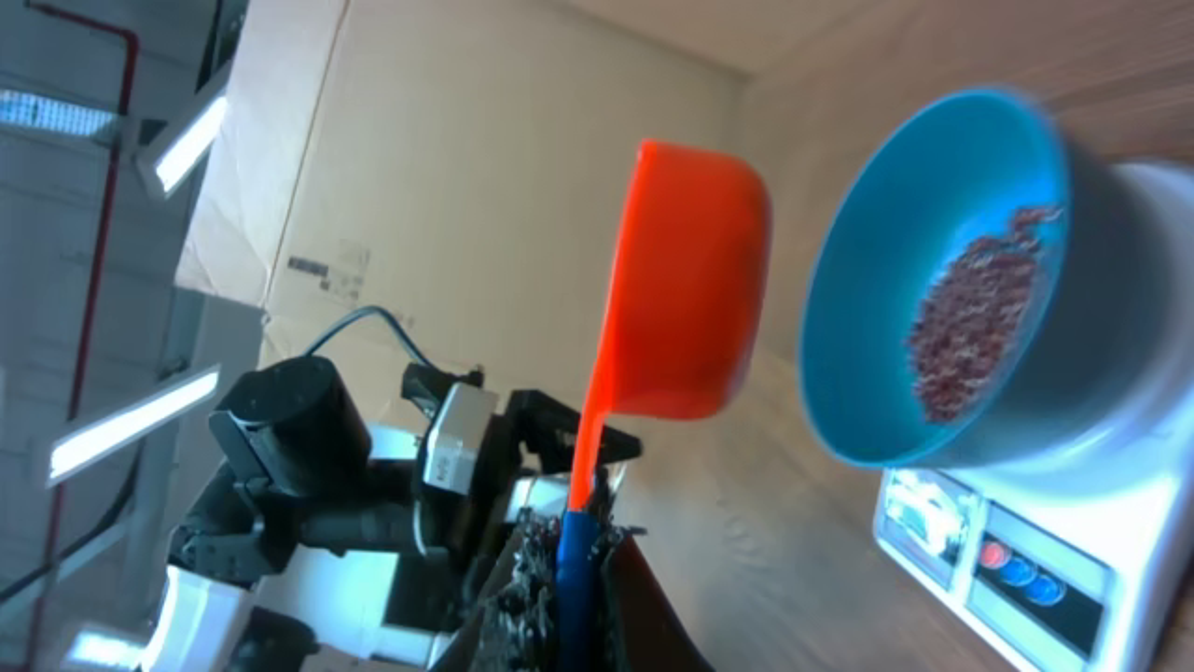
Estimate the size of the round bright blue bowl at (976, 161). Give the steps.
True size ~ 15.1 cm
Opposite edges: (971, 92), (971, 463)
Size in the image = 463 - 92 = 371 px
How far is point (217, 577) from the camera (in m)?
0.381
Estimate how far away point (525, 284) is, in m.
1.070
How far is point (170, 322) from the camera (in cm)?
349.2
